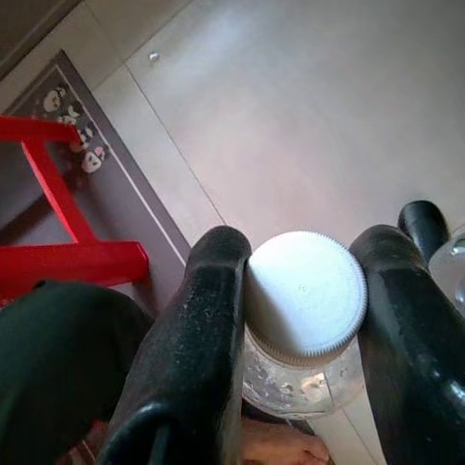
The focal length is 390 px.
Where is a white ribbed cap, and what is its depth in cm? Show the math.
Location: (304, 288)
Edges: (305, 232), (305, 365)
Span in the image = 365 - 232 = 133 px
Physical span ≈ 2.9 cm
Distance from the camera = focal length × physical span / span in the image = 390 × 2.9 / 133 = 8.5 cm
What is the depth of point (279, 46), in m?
0.67
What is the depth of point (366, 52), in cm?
62.7
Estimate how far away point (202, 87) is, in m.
0.71
